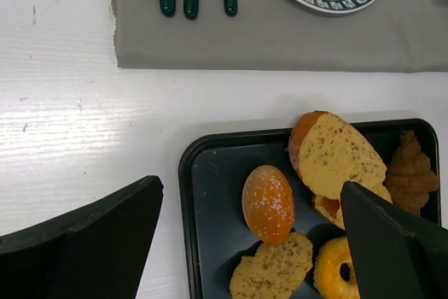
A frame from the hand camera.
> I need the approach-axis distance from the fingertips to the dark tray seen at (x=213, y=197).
108 millimetres
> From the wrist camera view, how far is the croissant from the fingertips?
323 millimetres
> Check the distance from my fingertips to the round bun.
196 millimetres
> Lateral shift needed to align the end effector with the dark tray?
left: 48 millimetres
